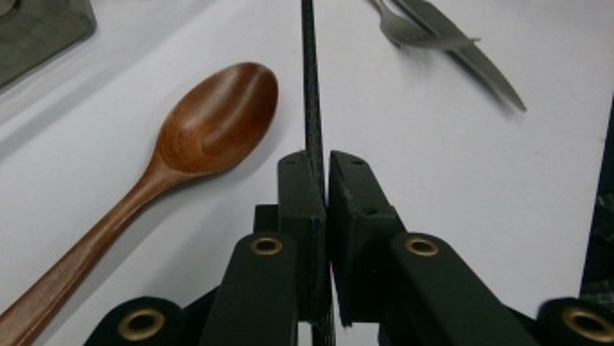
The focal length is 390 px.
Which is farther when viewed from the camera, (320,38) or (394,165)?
(320,38)

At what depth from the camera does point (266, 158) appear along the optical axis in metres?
0.181

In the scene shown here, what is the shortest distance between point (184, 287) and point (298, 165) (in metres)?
0.076

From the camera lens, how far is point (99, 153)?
0.167 metres

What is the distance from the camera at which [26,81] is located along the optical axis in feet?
0.583

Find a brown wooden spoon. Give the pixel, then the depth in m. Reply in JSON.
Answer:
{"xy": [214, 124], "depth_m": 0.167}

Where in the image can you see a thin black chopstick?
(306, 52)

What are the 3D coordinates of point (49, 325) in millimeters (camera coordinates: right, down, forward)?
(-89, 53, 131)

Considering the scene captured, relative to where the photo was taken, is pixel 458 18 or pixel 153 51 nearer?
pixel 153 51

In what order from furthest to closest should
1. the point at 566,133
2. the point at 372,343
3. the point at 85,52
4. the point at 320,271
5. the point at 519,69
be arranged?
1. the point at 519,69
2. the point at 566,133
3. the point at 85,52
4. the point at 372,343
5. the point at 320,271

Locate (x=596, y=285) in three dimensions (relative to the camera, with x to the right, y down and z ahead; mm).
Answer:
(186, 73, 262)

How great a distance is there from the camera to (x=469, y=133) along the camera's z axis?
21.1 centimetres

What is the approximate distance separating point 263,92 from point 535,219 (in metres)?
0.142

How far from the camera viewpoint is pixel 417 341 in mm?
65

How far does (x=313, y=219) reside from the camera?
0.080 m

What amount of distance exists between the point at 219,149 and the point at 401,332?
11.5 cm

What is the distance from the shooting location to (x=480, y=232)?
0.597 feet

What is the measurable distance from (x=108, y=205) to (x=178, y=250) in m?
0.035

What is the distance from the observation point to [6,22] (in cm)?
15.5
